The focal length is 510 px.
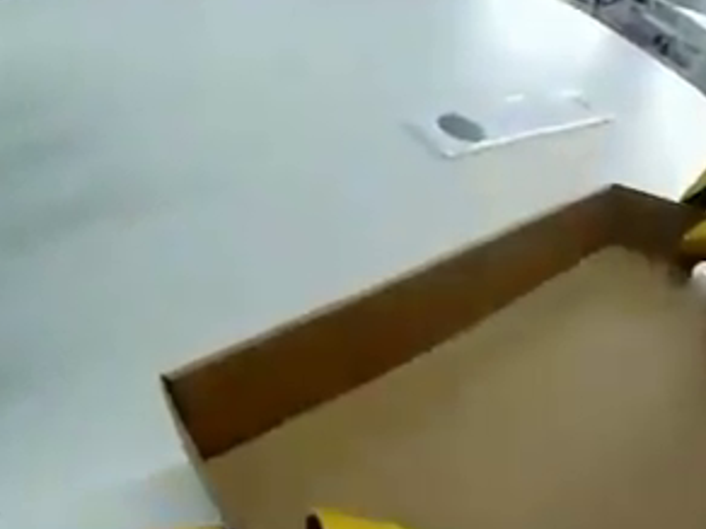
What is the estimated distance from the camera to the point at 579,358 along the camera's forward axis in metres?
0.22

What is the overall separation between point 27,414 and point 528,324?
24.1 cm

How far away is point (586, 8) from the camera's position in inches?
158.04

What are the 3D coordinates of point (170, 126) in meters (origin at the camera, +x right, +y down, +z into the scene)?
(-0.131, -0.104, 0.352)

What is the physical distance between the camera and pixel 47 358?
0.687 ft

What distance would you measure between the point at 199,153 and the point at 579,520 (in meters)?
0.31

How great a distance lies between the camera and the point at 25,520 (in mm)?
157

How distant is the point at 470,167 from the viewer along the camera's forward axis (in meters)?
0.38

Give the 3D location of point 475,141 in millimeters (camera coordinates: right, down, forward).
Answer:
(103, -101, 409)

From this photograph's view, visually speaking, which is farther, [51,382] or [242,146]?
[242,146]

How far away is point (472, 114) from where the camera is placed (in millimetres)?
442

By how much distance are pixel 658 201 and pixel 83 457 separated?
0.34 m

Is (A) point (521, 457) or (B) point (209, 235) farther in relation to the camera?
(B) point (209, 235)

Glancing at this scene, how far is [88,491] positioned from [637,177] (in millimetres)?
501

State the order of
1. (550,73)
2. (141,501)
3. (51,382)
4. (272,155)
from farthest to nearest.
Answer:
(550,73)
(272,155)
(51,382)
(141,501)

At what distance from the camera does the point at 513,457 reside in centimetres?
17.9

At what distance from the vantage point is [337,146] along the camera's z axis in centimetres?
36.6

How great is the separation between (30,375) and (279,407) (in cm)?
12.3

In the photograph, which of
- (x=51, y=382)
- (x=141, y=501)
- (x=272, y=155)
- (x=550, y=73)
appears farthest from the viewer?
(x=550, y=73)

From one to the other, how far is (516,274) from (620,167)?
0.900 feet

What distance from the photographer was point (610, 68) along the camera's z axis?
65.8 cm

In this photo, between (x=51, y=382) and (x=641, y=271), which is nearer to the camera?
(x=51, y=382)

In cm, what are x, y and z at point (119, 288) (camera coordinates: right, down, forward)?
(-12.0, 1.2, 24.6)
